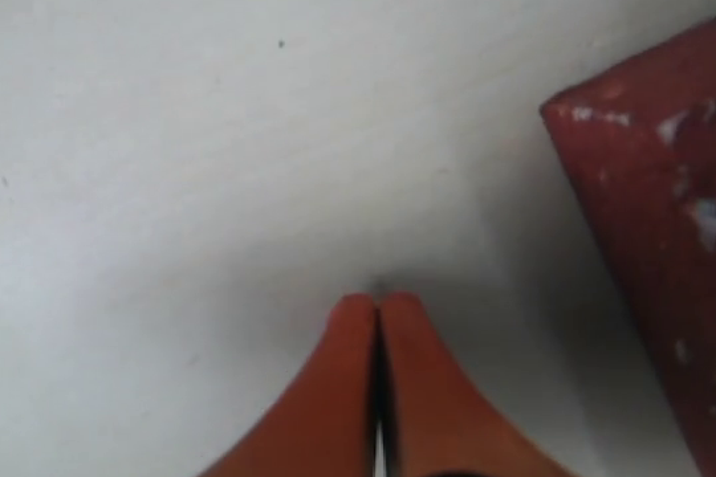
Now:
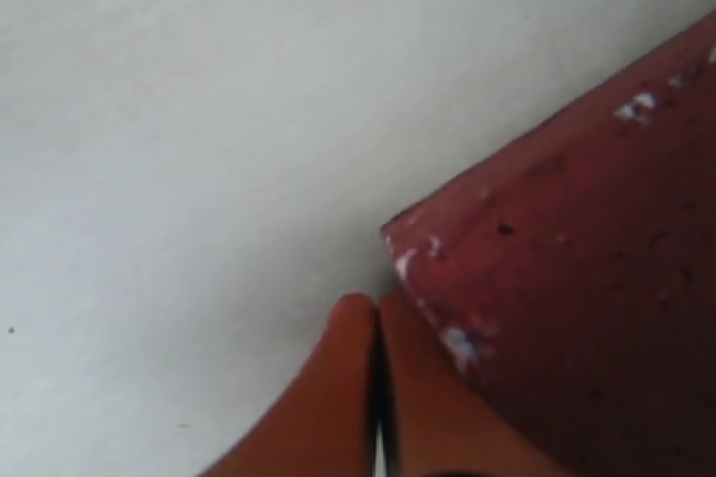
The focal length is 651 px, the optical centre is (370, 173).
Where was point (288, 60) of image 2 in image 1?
out of view
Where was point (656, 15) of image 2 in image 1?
out of view
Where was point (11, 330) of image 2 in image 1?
[281, 45]
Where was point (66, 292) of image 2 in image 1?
[345, 12]
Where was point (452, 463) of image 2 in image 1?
on the gripper
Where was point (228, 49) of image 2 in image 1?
out of view
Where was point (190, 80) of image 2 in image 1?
out of view
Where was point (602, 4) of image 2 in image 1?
out of view
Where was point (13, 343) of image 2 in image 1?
[282, 59]
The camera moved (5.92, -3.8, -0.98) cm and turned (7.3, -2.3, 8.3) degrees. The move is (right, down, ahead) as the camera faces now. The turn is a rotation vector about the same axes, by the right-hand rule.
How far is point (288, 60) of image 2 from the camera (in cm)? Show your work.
Match in image 1: out of view, so can't triangulate
Depth by eye ~ 13.8 cm
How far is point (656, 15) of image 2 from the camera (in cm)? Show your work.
Match in image 1: out of view, so can't triangulate
Depth by eye ~ 14.0 cm
